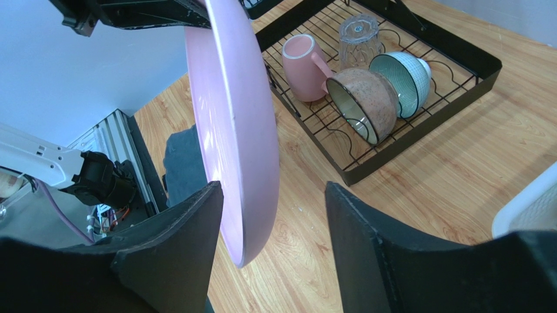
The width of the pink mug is 7.6 cm.
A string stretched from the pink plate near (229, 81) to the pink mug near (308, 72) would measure 39.8 cm.
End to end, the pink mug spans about 12.2 cm.
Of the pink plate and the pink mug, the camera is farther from the pink mug.
